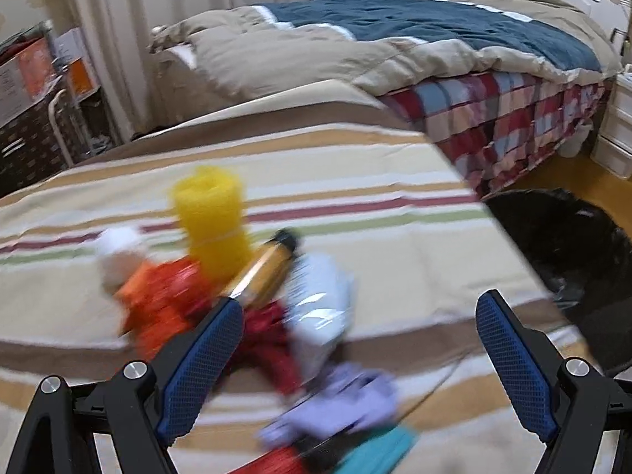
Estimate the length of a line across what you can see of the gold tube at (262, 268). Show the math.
Physical span ≈ 2.6 cm
Edge pixels: (251, 259), (281, 284)
Span in the image = √((281 − 251)² + (284 − 259)²) = 39 px
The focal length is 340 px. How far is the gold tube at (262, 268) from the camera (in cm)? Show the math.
Depth = focal length × physical span / span in the image = 340 × 2.6 / 39 = 22.7 cm
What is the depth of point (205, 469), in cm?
12.4
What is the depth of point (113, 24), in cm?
124.7
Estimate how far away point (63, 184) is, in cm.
31.2
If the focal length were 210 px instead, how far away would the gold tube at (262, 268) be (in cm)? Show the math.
Depth = focal length × physical span / span in the image = 210 × 2.6 / 39 = 14.0 cm
